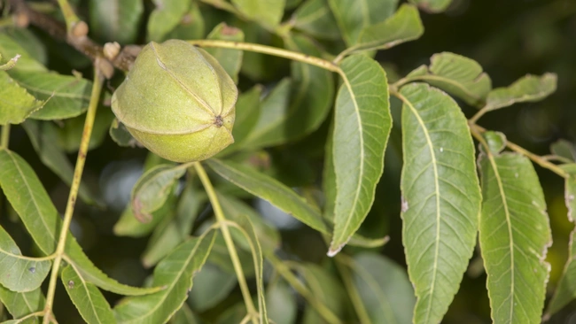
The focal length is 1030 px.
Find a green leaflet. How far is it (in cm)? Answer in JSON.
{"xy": [358, 142], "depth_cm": 30.7}
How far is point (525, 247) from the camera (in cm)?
30.7
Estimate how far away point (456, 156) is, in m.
0.306
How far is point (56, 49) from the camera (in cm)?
38.7
